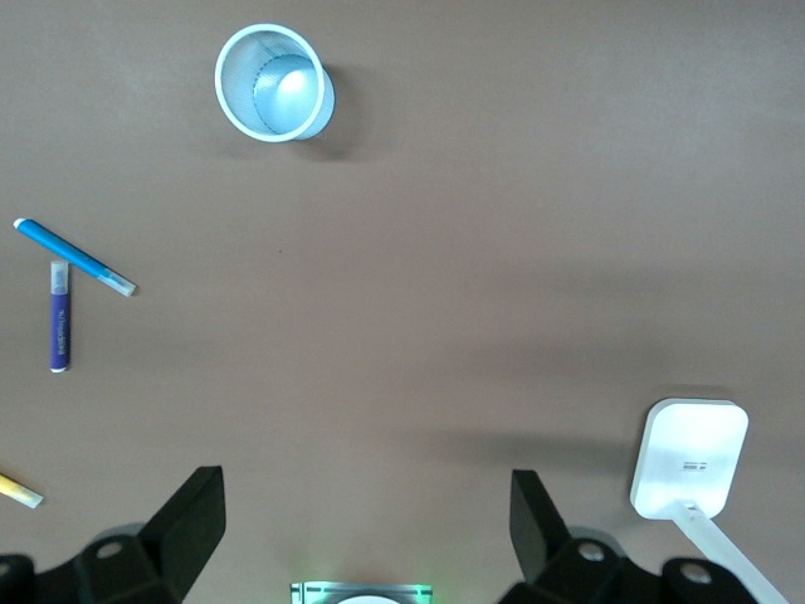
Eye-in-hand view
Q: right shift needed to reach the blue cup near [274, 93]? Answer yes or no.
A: No.
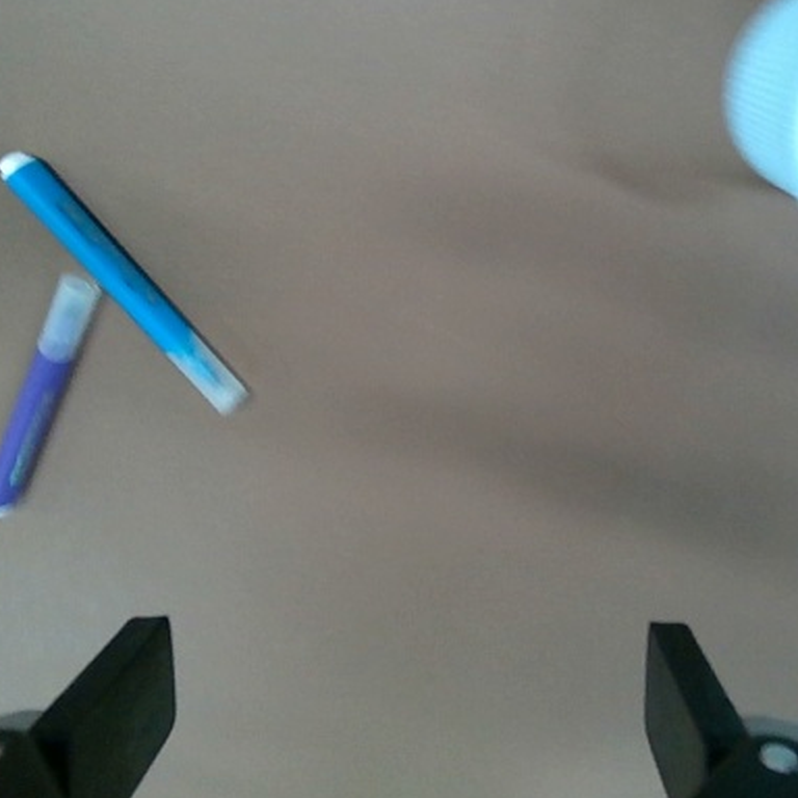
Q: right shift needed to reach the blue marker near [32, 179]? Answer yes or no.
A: No.
